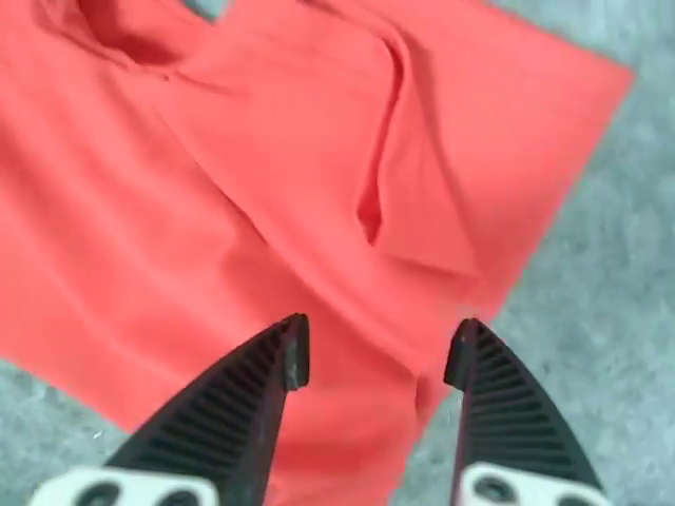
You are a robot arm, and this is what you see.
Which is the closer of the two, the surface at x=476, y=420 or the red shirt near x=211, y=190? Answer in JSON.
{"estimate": "surface at x=476, y=420"}

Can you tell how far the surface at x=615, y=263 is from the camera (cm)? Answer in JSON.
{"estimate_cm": 17.8}

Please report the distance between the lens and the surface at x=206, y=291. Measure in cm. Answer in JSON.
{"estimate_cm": 17.7}

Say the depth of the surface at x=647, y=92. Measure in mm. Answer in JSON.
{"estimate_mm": 154}

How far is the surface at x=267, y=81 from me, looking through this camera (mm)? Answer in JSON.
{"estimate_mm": 153}

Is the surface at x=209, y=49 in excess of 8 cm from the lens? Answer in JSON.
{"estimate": true}

